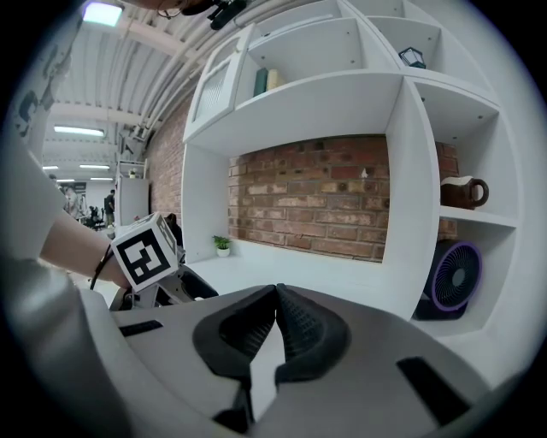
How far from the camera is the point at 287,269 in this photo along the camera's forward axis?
0.51 meters

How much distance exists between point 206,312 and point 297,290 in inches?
2.71

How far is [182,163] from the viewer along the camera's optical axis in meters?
1.11

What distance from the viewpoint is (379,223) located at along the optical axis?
410 millimetres

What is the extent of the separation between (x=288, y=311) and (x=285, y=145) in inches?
25.47

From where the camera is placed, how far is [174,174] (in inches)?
48.10

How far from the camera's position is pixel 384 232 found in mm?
403

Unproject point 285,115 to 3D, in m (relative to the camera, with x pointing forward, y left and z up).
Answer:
(0.318, -0.029, 0.302)

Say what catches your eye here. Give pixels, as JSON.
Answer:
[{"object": "brown mug", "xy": [461, 192]}]

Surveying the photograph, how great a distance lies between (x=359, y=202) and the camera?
1.454ft

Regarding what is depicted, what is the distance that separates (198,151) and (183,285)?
0.56 m

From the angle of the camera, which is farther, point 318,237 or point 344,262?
point 318,237

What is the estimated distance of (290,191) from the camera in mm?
577

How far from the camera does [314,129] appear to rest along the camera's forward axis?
0.38m

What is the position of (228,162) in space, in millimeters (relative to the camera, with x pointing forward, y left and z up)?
(651, 253, 308)

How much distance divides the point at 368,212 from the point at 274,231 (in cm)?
42.0

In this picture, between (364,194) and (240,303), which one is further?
(364,194)

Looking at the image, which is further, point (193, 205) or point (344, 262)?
point (193, 205)
